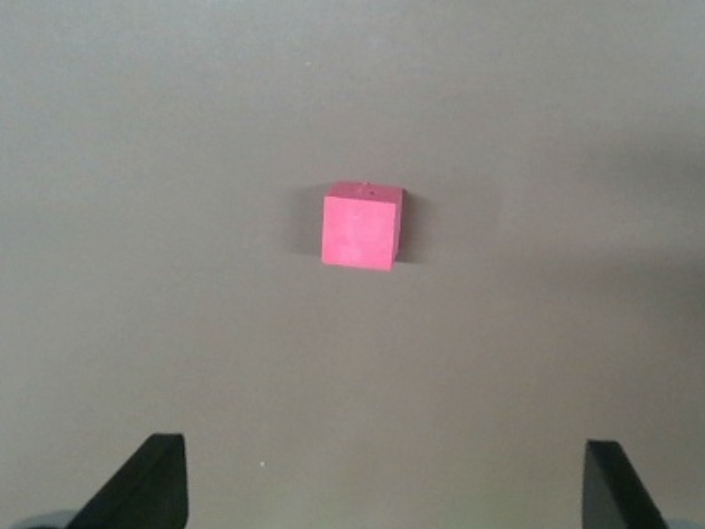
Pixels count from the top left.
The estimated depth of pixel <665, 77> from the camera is 537 millimeters.
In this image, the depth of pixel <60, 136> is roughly 637 millimeters.
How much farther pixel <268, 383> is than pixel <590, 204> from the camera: 103 millimeters.
